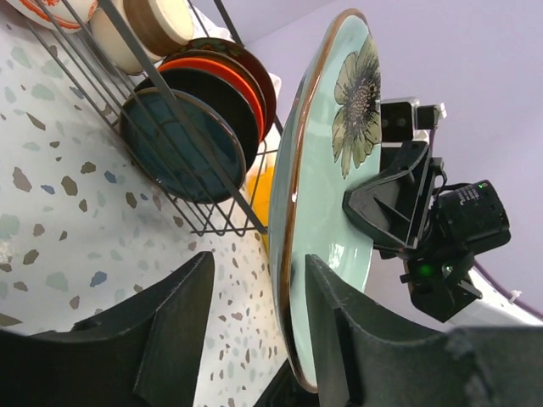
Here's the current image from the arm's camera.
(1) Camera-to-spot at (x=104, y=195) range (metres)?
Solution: 0.33
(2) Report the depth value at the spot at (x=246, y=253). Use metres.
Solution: 0.57
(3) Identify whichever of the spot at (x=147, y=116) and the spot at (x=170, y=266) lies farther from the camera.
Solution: spot at (x=170, y=266)
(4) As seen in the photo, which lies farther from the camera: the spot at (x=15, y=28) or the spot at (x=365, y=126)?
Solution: spot at (x=15, y=28)
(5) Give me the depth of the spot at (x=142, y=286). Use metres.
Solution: 0.34
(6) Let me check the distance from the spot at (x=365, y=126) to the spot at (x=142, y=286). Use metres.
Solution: 0.27
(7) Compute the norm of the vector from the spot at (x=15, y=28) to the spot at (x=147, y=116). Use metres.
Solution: 0.13
